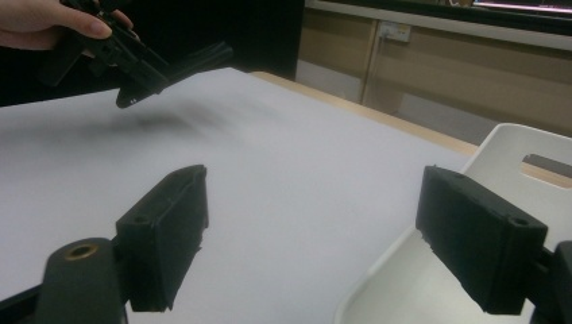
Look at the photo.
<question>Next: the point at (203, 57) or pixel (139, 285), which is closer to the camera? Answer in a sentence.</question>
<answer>I'd say pixel (139, 285).</answer>
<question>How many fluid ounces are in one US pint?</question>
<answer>16 US fluid ounces</answer>
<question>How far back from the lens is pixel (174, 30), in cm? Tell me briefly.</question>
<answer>Somewhere near 119.9cm.</answer>
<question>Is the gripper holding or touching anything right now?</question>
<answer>The gripper's jaws are open and nothing is held between them.</answer>
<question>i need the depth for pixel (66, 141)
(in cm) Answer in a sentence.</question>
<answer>It's about 36.7cm away.</answer>
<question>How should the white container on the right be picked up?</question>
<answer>Grip it by its rim or through the slot near its top edge, and keep it level if anything is inside.</answer>
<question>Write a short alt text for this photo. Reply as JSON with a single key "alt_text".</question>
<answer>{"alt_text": "View from a gripper over a white tabletop, with a hand and a black object at the upper left and a white container at the right."}</answer>
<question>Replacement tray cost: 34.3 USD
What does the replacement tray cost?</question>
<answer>The replacement tray costs 34.3 USD.</answer>
